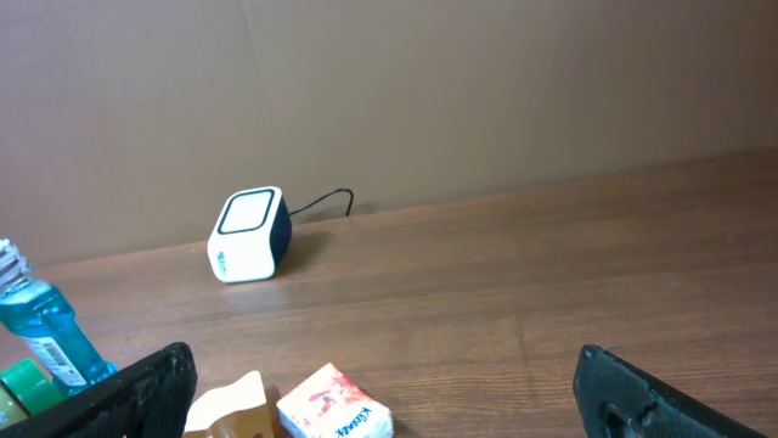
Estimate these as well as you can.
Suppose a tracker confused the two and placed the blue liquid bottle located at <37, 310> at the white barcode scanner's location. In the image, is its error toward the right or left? right
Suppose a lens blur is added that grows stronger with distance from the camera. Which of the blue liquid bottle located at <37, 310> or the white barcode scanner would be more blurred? the white barcode scanner
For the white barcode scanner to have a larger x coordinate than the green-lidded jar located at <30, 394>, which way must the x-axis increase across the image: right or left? right
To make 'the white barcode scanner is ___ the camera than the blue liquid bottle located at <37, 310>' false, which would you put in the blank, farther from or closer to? closer to
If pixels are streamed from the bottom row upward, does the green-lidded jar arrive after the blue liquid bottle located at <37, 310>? no
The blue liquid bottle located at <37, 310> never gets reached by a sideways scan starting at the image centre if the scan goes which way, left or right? right
